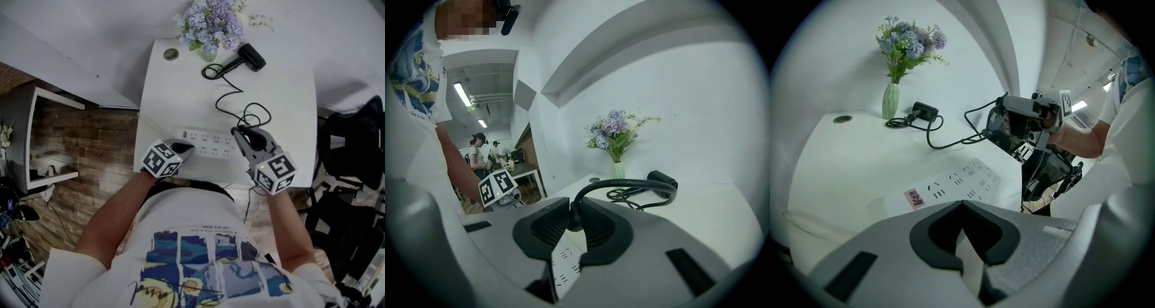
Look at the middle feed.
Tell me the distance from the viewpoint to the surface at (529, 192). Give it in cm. Roughly 226.3 cm.
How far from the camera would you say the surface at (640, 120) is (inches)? Roughly 11.4 in.
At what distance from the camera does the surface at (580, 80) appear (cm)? Roughly 54.4 cm.
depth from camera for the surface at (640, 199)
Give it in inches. Roughly 10.9 in.
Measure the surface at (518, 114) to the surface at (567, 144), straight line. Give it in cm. Roughly 172.3 cm.
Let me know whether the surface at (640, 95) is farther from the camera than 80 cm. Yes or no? No.
